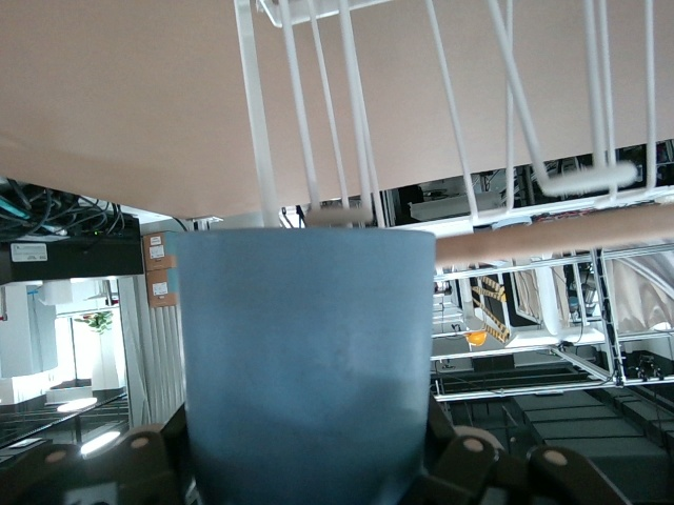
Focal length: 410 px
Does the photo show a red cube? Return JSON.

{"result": false}

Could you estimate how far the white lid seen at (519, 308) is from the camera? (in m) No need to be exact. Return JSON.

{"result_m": null}

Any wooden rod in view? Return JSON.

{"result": true}

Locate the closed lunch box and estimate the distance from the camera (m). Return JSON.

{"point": null, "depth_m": null}

